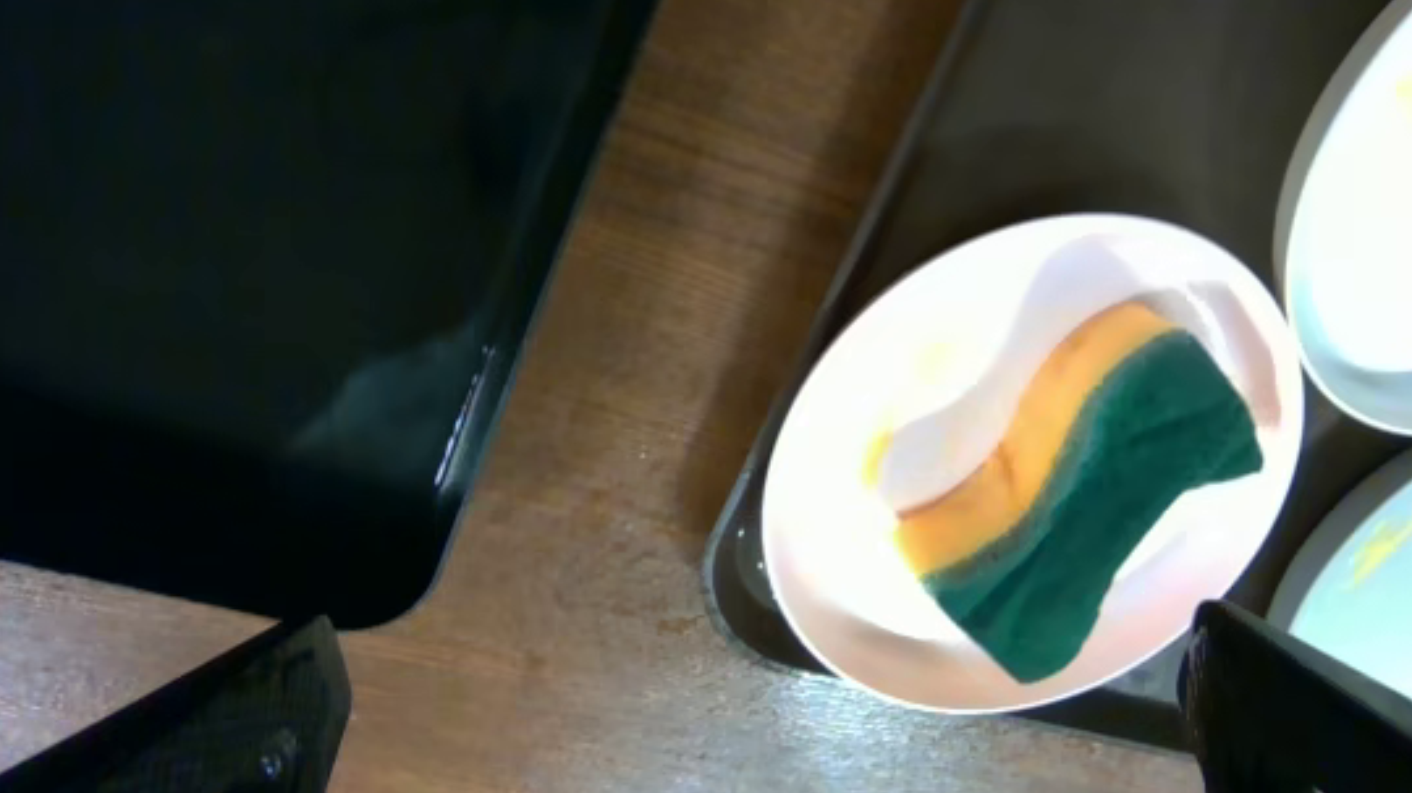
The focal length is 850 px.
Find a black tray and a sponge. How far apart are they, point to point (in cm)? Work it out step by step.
Black tray: pixel (1172, 9), depth ≈ 24.8 cm
Sponge: pixel (1130, 430), depth ≈ 25.6 cm
Offset across the image ≈ 12.5 cm
Depth offset = 25.6 - 24.8 = 0.8 cm
Straight-line distance = sqrt(offset across the image^2 + depth offset^2) = sqrt(12.5^2 + 0.8^2) = 12.5 cm
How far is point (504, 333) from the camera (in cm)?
24.6
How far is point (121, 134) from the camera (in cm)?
21.0
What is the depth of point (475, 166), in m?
0.228
